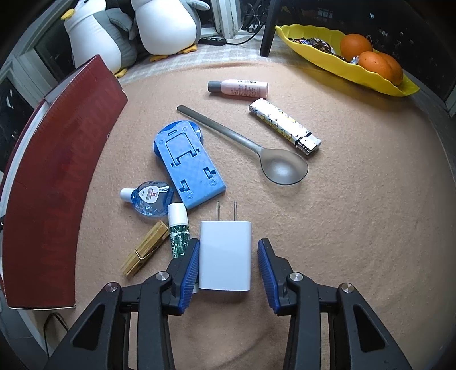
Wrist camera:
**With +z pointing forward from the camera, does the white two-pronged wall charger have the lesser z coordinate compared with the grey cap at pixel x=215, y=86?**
yes

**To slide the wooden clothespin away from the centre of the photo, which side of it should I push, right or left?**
right

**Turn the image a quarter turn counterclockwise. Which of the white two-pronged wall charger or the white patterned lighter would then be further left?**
the white patterned lighter

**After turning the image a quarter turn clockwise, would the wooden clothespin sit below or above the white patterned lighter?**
above

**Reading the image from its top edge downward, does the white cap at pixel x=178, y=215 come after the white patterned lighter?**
yes

